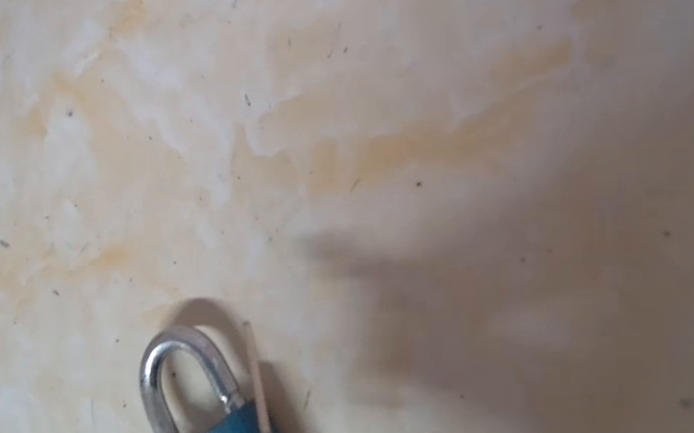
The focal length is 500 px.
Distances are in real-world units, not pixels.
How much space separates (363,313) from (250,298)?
32 mm

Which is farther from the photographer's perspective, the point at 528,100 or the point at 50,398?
the point at 50,398

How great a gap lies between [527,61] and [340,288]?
0.062m

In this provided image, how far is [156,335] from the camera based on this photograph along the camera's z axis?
134 millimetres

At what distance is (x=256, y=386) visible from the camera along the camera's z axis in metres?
0.129

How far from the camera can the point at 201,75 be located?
0.136 m

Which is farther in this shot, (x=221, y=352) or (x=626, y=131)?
(x=221, y=352)

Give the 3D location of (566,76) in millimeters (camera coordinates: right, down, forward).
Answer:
(42, -26, 105)

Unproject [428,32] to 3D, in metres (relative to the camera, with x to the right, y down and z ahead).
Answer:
(0.017, -0.039, 0.114)

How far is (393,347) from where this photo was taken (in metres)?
0.119

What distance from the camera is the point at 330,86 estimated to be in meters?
0.123

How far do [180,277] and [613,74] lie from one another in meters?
0.114

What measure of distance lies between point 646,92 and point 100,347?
0.519 feet

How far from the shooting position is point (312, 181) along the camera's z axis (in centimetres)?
12.5

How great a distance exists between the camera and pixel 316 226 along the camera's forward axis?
0.125 m

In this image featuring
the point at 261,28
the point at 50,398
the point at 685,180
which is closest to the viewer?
the point at 685,180

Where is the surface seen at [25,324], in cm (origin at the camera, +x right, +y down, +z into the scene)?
(-11.9, 3.7, 16.7)

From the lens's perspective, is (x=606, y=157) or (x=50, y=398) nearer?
(x=606, y=157)

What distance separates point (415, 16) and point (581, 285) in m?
0.063

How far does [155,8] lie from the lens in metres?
0.142

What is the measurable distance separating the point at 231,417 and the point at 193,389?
25 millimetres

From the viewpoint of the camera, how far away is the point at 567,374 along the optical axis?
107 millimetres

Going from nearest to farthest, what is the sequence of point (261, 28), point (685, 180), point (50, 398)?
point (685, 180), point (261, 28), point (50, 398)
